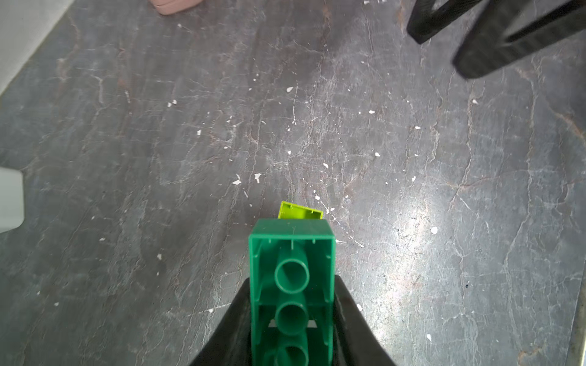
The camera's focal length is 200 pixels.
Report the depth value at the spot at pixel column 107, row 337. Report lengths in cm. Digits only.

21.0

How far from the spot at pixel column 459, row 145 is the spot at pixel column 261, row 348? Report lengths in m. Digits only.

0.282

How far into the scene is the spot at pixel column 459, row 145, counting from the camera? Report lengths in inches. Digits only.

9.4

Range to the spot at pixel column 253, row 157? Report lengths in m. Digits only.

0.242

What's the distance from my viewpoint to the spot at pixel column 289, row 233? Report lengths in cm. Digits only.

7.1

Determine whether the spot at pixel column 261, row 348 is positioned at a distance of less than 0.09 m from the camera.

Yes

